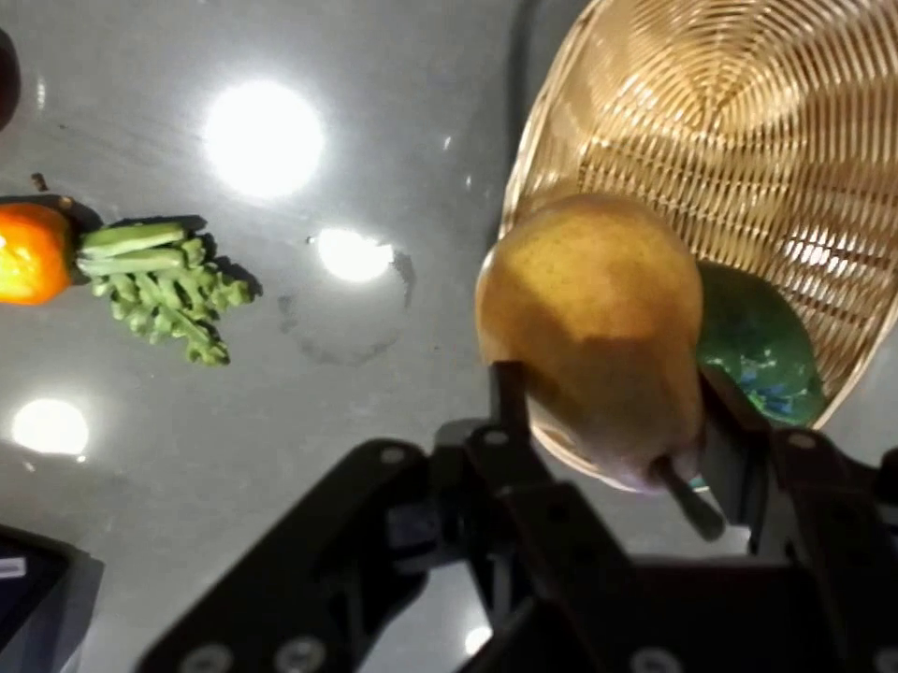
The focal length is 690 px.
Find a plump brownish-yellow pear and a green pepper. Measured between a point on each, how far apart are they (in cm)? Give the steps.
Plump brownish-yellow pear: pixel (589, 281), depth ≈ 15.6 cm
Green pepper: pixel (758, 337), depth ≈ 23.1 cm
Difference across the image ≈ 6.9 cm
Depth difference = 23.1 − 15.6 = 7.5 cm
Distance = √(difference across the image² + depth difference²) = √(6.9² + 7.5²) = 10.2 cm
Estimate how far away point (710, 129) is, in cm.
29.2
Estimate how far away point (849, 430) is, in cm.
35.2
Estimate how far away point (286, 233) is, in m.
0.306
